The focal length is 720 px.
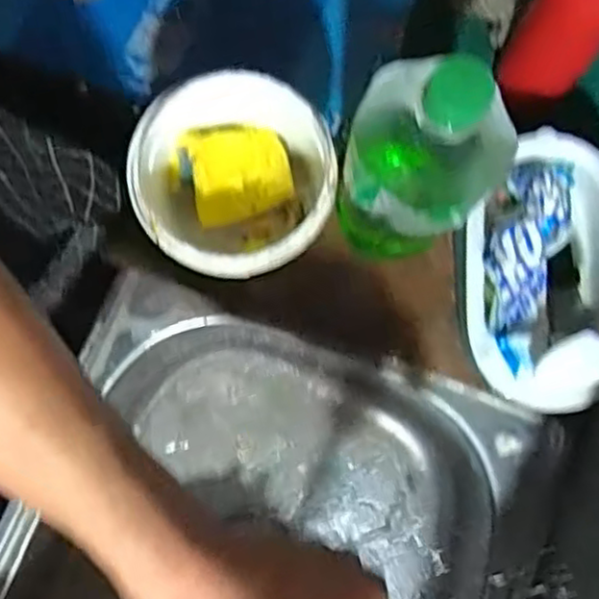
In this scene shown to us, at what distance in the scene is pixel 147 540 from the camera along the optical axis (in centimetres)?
31.2

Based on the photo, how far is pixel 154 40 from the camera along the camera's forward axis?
63.3cm

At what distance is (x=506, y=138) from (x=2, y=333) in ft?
0.90

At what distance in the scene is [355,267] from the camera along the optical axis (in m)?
0.61

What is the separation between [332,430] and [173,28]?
0.41m

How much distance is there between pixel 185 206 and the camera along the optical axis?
0.53 meters

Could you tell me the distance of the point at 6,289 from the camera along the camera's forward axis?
0.32m

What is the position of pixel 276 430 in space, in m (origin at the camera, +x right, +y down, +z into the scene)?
(-0.023, 0.128, 0.712)

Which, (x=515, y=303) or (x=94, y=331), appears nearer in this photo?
(x=515, y=303)

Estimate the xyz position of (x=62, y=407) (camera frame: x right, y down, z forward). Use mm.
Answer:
(-104, 47, 312)

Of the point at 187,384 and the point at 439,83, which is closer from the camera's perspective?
the point at 439,83

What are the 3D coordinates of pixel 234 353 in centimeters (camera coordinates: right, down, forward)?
(-6.6, 5.4, 72.2)

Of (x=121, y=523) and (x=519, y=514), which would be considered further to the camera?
(x=519, y=514)

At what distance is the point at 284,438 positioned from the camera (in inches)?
28.04

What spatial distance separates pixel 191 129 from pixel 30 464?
29.0cm

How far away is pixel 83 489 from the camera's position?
0.31 meters

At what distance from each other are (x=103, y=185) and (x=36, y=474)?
481 millimetres

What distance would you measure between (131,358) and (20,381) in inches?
11.28

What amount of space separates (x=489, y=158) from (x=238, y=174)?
7.79 inches

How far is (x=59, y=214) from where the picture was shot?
86.4 cm

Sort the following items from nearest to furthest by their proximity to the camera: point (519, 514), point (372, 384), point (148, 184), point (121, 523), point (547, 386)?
point (121, 523), point (547, 386), point (148, 184), point (519, 514), point (372, 384)

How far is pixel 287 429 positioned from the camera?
0.71 m

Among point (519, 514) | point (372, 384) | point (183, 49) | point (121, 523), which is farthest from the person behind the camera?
point (372, 384)
